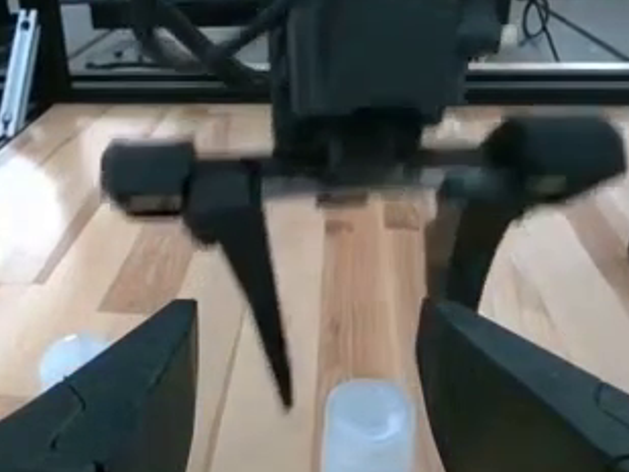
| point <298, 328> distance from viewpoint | 38.0 cm. |
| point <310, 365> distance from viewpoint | 35.4 cm. |
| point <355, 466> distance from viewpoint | 23.2 cm. |
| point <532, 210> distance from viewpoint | 24.3 cm. |
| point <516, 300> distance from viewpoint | 41.0 cm. |
